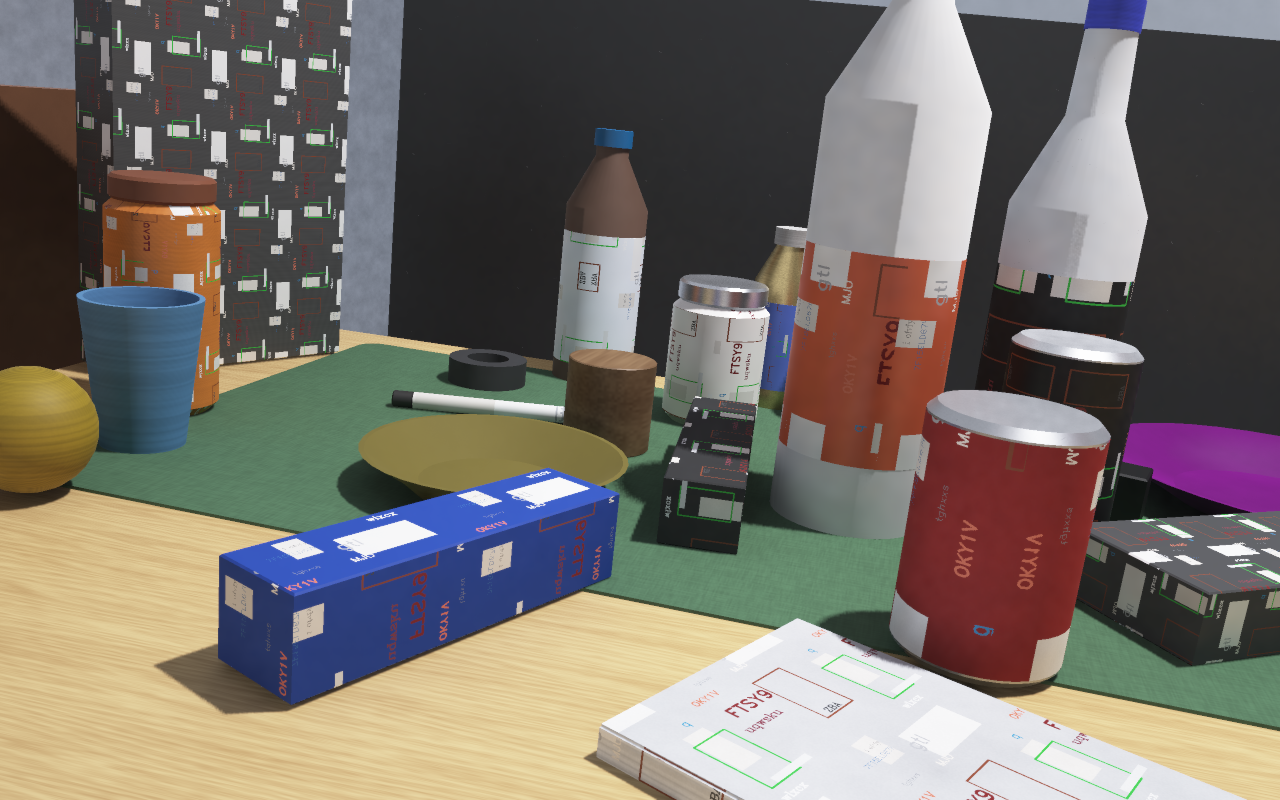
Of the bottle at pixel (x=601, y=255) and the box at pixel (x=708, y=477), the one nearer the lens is the box.
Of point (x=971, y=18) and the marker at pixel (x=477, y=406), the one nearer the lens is the marker at pixel (x=477, y=406).
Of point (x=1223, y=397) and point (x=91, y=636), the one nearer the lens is point (x=91, y=636).
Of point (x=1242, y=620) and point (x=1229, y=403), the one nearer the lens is point (x=1242, y=620).
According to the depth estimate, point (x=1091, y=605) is 22 inches from the camera.
